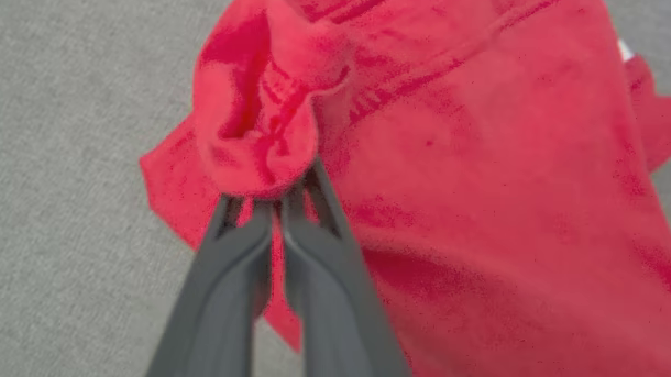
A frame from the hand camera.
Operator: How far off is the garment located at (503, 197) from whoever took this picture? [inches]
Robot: 7.2in
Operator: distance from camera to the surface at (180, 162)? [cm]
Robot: 21.7cm
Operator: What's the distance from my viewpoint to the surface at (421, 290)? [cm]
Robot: 16.4cm
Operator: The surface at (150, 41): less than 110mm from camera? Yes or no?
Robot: no
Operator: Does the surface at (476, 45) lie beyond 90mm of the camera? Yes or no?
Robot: yes
